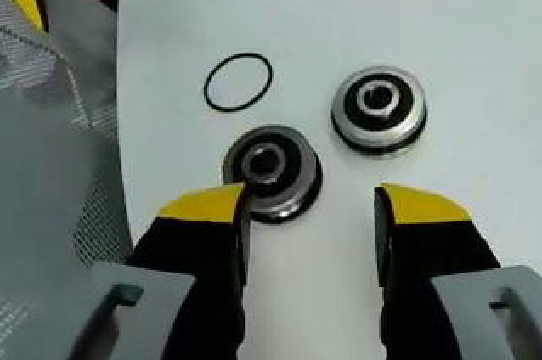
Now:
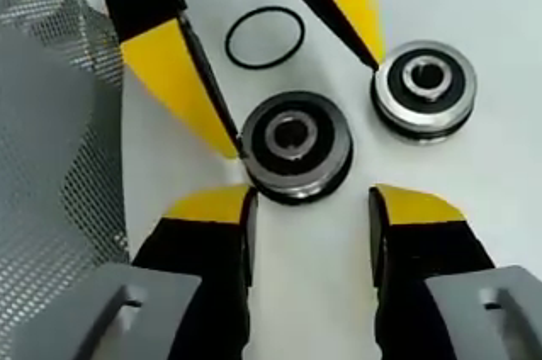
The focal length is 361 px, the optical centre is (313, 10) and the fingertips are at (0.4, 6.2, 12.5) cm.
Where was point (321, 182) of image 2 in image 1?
[295, 200]
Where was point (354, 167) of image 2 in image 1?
[324, 185]
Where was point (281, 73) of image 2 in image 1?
[253, 112]
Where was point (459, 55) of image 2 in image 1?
[406, 74]
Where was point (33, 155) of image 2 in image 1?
[43, 207]
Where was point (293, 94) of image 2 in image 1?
[264, 128]
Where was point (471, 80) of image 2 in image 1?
[419, 96]
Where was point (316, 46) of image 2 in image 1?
[283, 84]
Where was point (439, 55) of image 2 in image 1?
[387, 78]
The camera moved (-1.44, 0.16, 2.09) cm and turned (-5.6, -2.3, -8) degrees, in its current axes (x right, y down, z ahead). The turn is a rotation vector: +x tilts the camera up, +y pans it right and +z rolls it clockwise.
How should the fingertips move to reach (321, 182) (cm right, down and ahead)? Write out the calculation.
Match in image 1: (295, 200)
Lens distortion: too large to triangulate
Depth ≈ 11.5 cm
Right of the camera ≈ 0.3 cm
Down from the camera ≈ 5.9 cm
From the fingertips = (right, down, depth) - fingertips = (0.3, 5.9, 11.5) - (0.4, 6.2, 12.5) = (-0.1, -0.3, -1.0) cm
Is that point where the fingertips would close? yes
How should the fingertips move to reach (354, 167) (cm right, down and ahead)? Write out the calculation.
Match in image 1: (324, 185)
Lens distortion: too large to triangulate
Depth ≈ 13.2 cm
Right of the camera ≈ 1.6 cm
Down from the camera ≈ 6.2 cm
From the fingertips = (right, down, depth) - fingertips = (1.6, 6.2, 13.2) - (0.4, 6.2, 12.5) = (1.2, 0.0, 0.7) cm
Is that point where the fingertips would close? maybe
